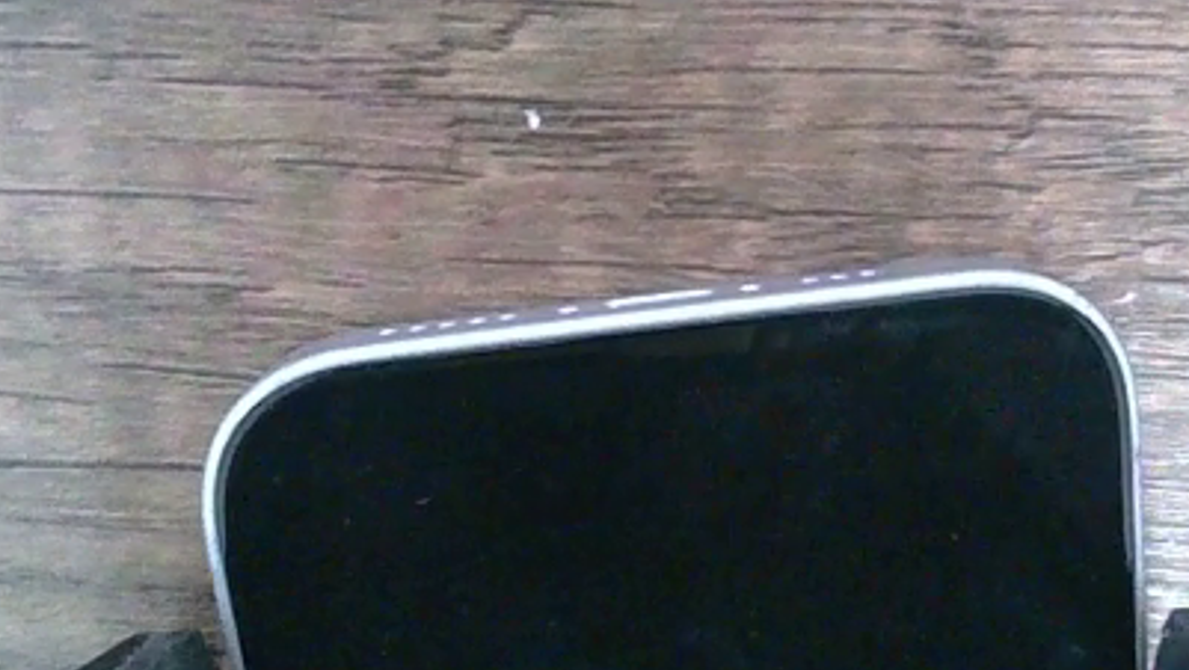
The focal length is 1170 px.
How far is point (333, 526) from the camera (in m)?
0.09
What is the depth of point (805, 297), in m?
0.09
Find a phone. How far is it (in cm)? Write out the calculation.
Pixel: (671, 561)
Endpoints: (220, 621), (1143, 621)
Size in pixels = 1143 − 220 = 923 px
Actual size ≈ 7.2 cm
Distance = focal length × actual size ÷ size in pixels = 1170 × 7.2 ÷ 923 = 9.1 cm
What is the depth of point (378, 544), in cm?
8.7
